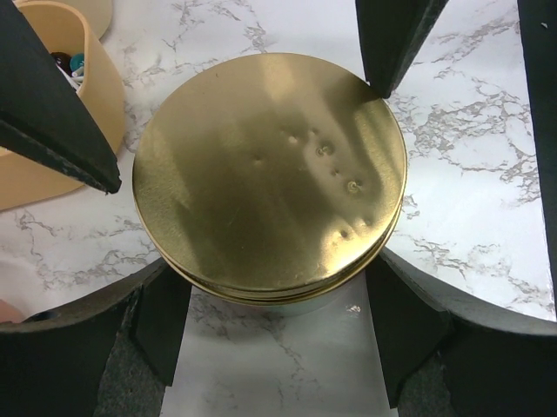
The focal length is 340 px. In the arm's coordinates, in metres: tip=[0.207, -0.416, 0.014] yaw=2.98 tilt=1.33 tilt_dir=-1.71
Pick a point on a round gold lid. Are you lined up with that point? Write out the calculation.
Round gold lid: at (270, 167)
Where the gripper would land if it went straight down: (279, 252)
Error right in the image ≈ 0.005 m, after correcting for the viewing angle (in raw pixels, the point is left of the landing spot)
Error up in the image ≈ 0.006 m
Image right, in the arm's axes = (cos(yaw), sin(yaw)) = (cos(2.98), sin(2.98)) = (-0.987, 0.161)
Image up, in the arm's axes = (-sin(yaw), cos(yaw)) = (-0.161, -0.987)
Move = error right · image right + error up · image up = 0.005 · (-0.987, 0.161) + 0.006 · (-0.161, -0.987) = (-0.006, -0.005) m
Goal = tip + move = (0.207, -0.416) + (-0.006, -0.005) = (0.201, -0.421) m
Distance to move = √((-0.006)² + (-0.005)²) = 0.008 m
Lined up (within 0.02 m)? 0.008 < 0.02, so yes
